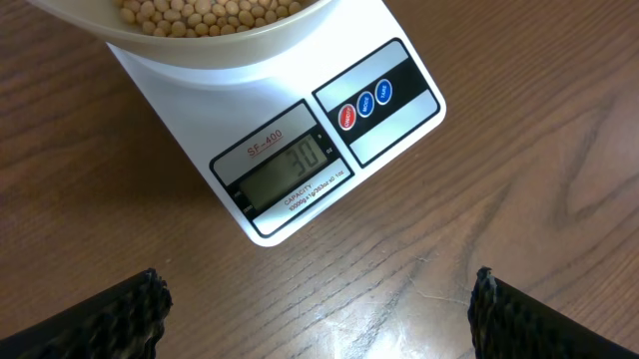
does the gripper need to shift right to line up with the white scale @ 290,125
no
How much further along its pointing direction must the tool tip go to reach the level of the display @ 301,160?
10.7 cm in the pointing direction.
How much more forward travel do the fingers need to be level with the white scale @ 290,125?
Still 11.4 cm.
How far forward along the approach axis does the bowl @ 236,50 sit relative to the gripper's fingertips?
Approx. 5.6 cm.
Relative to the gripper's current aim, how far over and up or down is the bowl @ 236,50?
About 3.1 cm left and 6.3 cm up.
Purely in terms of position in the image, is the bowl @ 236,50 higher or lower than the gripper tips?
The bowl @ 236,50 is higher in the image.
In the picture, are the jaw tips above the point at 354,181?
No.
